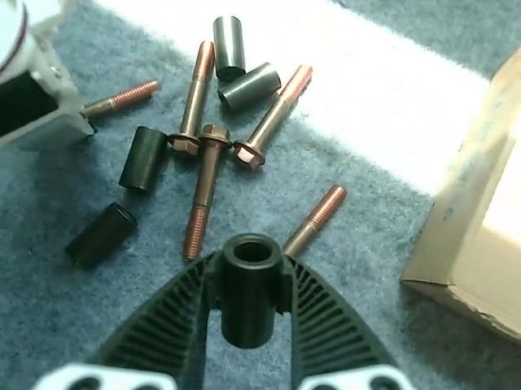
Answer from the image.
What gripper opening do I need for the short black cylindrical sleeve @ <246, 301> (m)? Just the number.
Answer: 0.018
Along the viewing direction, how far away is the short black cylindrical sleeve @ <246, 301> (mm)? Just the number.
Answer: 115
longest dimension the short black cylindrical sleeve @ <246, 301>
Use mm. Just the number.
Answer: 38
